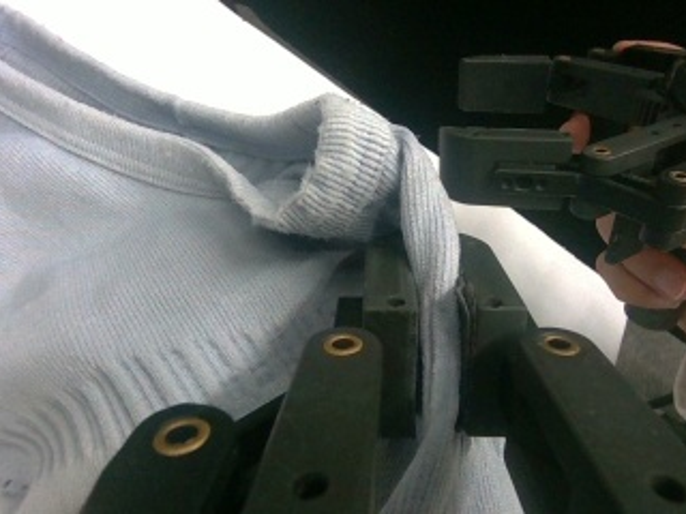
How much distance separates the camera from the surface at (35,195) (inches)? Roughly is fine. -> roughly 7 inches
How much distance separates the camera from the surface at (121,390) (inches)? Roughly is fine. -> roughly 5 inches
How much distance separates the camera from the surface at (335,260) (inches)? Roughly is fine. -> roughly 6 inches
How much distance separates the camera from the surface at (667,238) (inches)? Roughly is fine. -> roughly 5 inches
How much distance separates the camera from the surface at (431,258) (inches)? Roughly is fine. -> roughly 4 inches
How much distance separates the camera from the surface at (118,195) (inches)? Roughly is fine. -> roughly 7 inches
